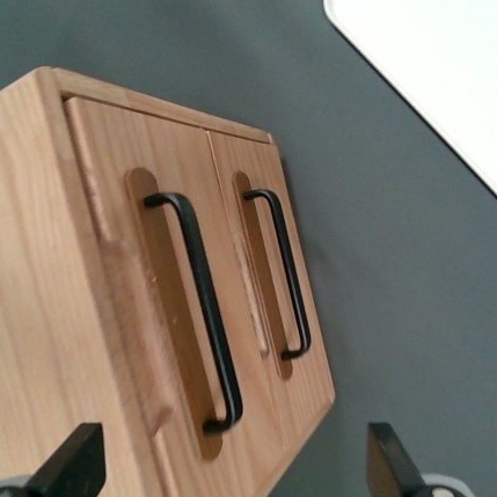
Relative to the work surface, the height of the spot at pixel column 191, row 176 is 8.4 in.
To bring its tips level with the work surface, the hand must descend 15.6 in.
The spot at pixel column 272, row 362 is 6.3 in above the work surface.
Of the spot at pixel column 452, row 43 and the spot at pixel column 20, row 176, the spot at pixel column 20, row 176 is higher.
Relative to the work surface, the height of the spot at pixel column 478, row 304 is 0.0 in.
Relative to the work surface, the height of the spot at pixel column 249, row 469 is 9.9 in.
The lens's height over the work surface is 20.4 in.
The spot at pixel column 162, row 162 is 9.8 in above the work surface.
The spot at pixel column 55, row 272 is 13.6 in above the work surface.
